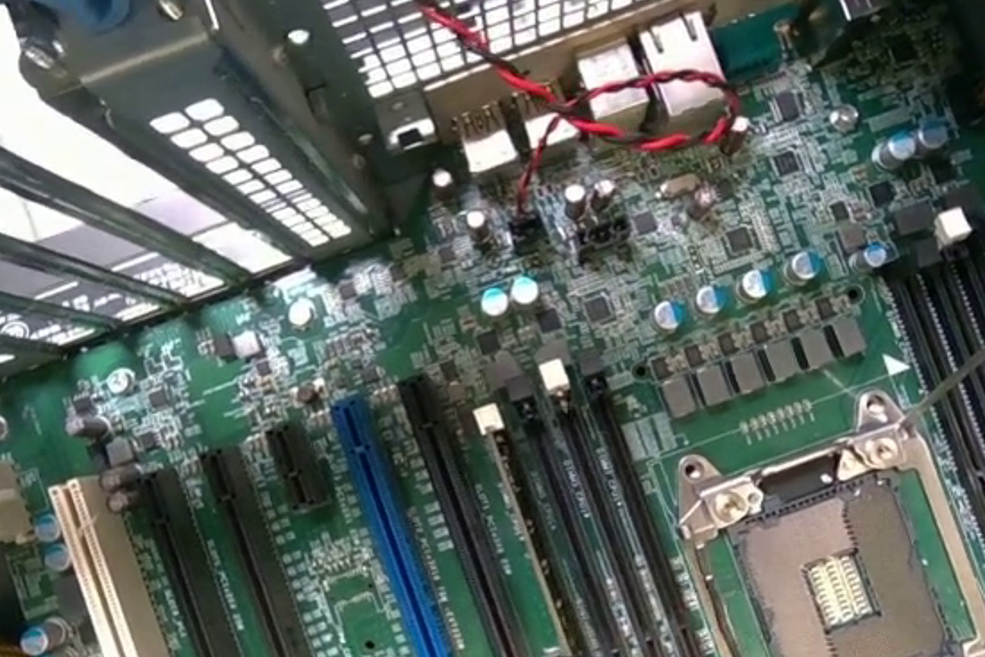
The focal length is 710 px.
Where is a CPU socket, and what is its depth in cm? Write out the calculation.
Pixel: (846, 591)
Opposite edges: (716, 642), (970, 555)
Span in the image = sqrt((970 - 716)^2 + (642 - 555)^2) = 268 px
Real span ≈ 7.8 cm
Depth = focal length * real span / span in the image = 710 * 7.8 / 268 = 20.7 cm
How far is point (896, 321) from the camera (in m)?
0.21
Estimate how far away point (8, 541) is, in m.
0.21
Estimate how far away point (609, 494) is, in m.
0.21
